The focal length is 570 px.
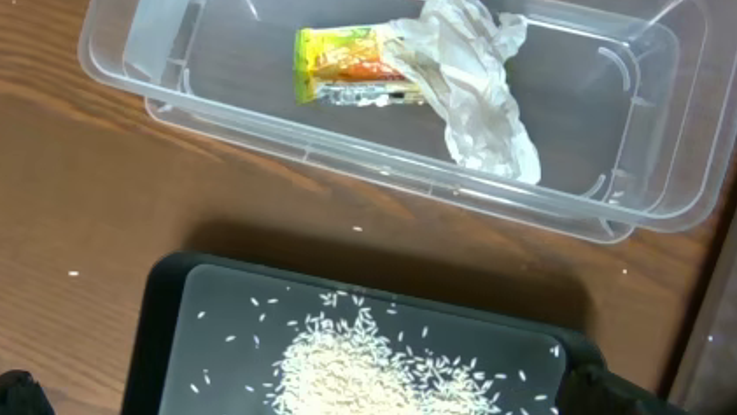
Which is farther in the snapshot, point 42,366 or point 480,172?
point 42,366

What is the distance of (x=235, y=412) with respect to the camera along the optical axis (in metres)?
0.369

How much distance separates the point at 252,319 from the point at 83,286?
0.426ft

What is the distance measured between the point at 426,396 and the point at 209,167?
20.9 cm

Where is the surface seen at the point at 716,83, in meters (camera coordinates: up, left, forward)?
(0.059, -0.164, 0.291)

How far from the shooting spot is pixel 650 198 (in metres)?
0.355

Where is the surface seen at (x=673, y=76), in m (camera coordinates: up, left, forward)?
(0.077, -0.177, 0.355)

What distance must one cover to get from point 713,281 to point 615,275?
0.175ft

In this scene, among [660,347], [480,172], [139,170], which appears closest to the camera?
[480,172]

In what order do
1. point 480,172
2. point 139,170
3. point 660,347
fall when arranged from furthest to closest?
1. point 139,170
2. point 660,347
3. point 480,172

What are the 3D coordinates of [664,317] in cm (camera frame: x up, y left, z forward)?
(-6.6, -17.4, 36.3)

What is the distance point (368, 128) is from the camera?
0.379 metres

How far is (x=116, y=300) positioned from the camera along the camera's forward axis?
385 millimetres

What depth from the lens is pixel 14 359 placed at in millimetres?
386

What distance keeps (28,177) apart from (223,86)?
0.165 m

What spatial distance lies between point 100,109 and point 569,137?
0.325 m

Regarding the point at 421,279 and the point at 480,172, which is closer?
the point at 480,172

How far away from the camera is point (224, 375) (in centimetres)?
37.1

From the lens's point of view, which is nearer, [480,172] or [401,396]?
[480,172]

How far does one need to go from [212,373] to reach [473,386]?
0.168 meters

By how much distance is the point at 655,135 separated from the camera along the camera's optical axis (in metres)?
0.364

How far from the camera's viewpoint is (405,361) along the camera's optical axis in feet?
1.196

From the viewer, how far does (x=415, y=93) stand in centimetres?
36.1
